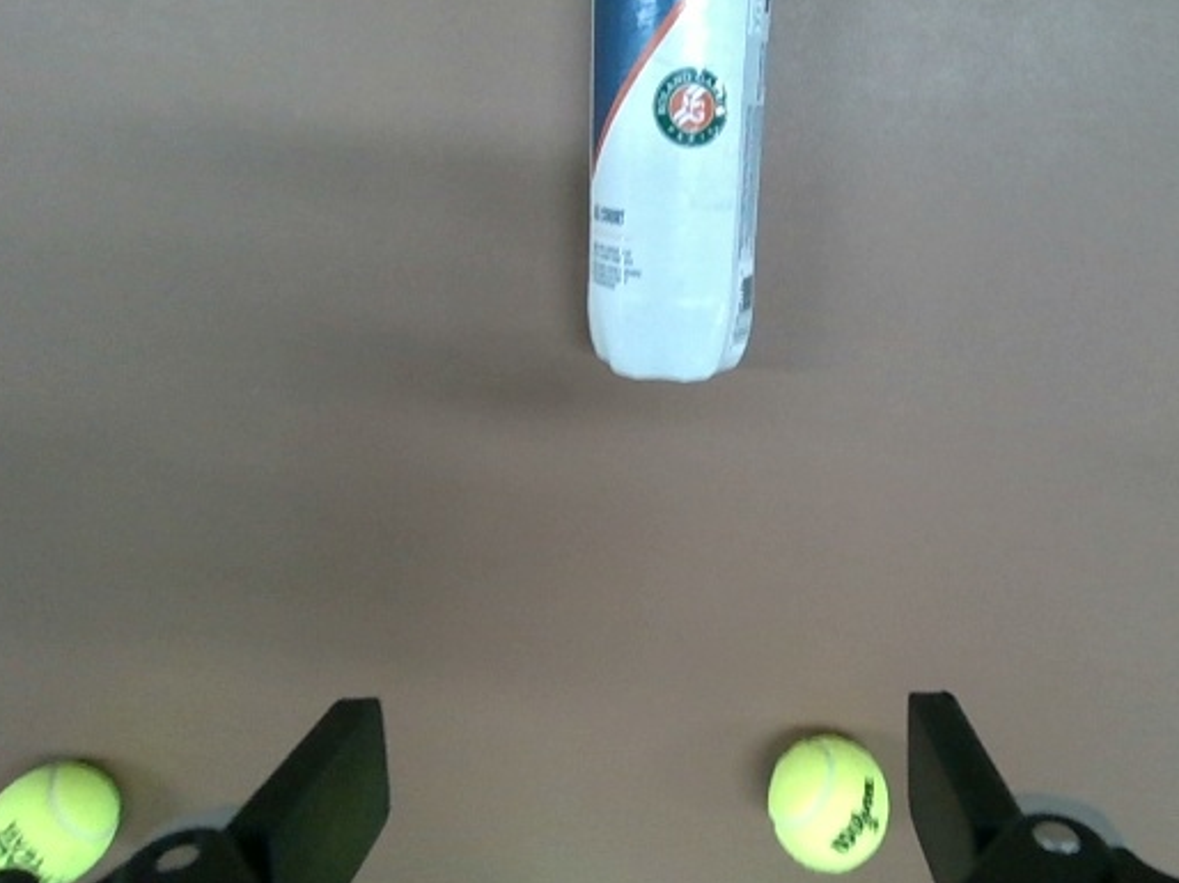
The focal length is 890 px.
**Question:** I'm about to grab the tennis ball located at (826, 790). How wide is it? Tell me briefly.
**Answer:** Probably around 7 centimeters.

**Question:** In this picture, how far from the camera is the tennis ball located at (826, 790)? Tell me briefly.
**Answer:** Roughly 48 centimeters from the viewpoint.

